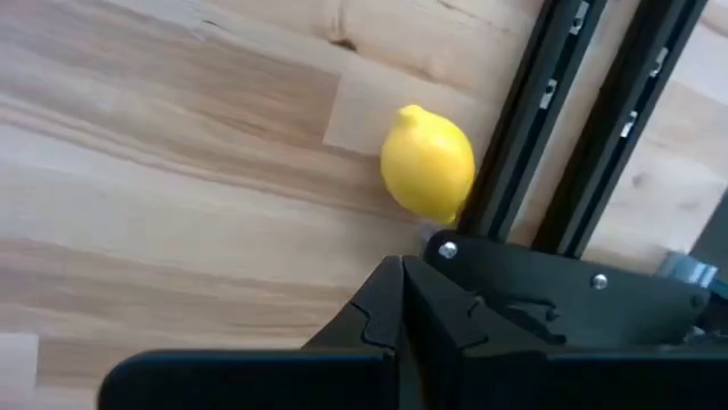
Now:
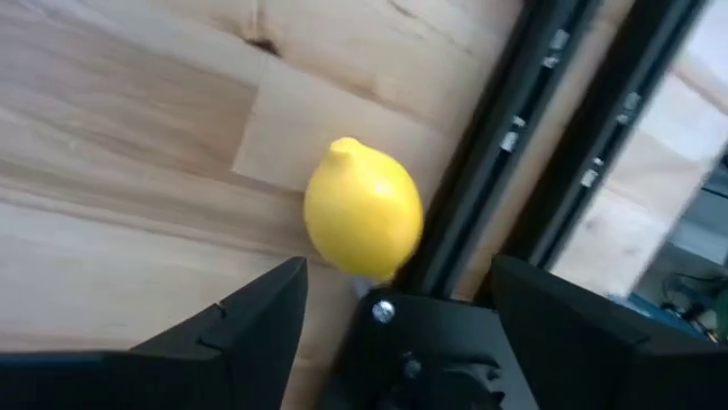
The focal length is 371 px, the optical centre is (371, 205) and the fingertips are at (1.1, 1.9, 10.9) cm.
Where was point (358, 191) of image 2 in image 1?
[424, 142]
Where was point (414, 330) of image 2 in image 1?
[476, 269]
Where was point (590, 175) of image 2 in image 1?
[628, 127]
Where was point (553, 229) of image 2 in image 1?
[596, 180]
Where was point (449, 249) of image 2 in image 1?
[501, 200]
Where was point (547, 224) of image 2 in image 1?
[590, 176]
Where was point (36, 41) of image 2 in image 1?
[193, 58]
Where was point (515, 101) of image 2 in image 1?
[548, 66]
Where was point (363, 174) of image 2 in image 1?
[426, 131]
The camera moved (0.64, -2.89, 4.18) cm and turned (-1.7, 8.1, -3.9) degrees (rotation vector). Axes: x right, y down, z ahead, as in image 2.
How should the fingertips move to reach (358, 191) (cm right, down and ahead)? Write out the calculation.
Same point in image 1: (424, 142)
Lens distortion: small
Corrected for the turn = (424, 142) rotated by (1.7, -8.1, 3.9) degrees = (376, 133)
Disparity in y = 133 - 191 = -58 px
Pixels from centre = 133 - 205 = -72 px
Depth = (focal length · move down - pixels from centre · move ahead) / disparity = (371 · (-2.89) - (-72) · 4.18) / (-58) = (-1072.19 - (-300.96)) / (-58) = -771.23 / (-58) = 13.3 cm
Right of the camera = (x - centre x) · depth / focal length = (358 - 371) · 13.3 / 371 = -0.5 cm
Down from the camera = (y - centre y) · depth / focal length = (191 - 205) · 13.3 / 371 = -0.5 cm
Offset = (right, down, depth) - fingertips = (-0.5, -0.5, 13.3) - (1.1, 1.9, 10.9) = (-1.6, -2.4, 2.4) cm
If I closed now, would that point be between the fingertips? no
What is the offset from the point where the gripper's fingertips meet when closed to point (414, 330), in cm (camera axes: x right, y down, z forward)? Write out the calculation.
Same point in image 1: (476, 269)
Lens distortion: small
Corrected for the turn = (476, 269) rotated by (1.7, -8.1, 3.9) degrees = (417, 261)
Disparity in y = 261 - 330 = -69 px
Pixels from centre = 261 - 205 = 56 px
Depth = (focal length · move down - pixels from centre · move ahead) / disparity = (371 · (-2.89) - 56 · 4.18) / (-69) = (-1072.19 - 234.08) / (-69) = -1306.27 / (-69) = 18.9 cm
Right of the camera = (x - centre x) · depth / focal length = (414 - 371) · 18.9 / 371 = 2.2 cm
Down from the camera = (y - centre y) · depth / focal length = (330 - 205) · 18.9 / 371 = 6.4 cm
Offset = (right, down, depth) - fingertips = (2.2, 6.4, 18.9) - (1.1, 1.9, 10.9) = (1.1, 4.5, 8.0) cm
If I closed now, would that point be between the fingertips? no
